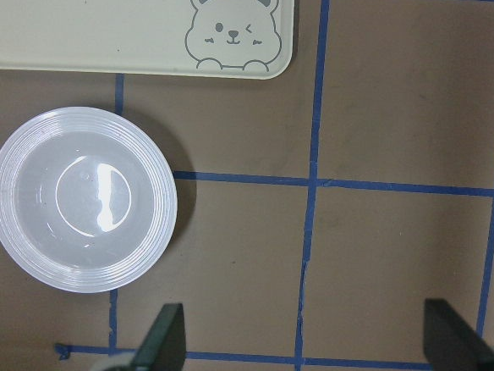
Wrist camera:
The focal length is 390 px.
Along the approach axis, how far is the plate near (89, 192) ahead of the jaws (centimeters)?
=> 32.8
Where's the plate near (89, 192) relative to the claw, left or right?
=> left
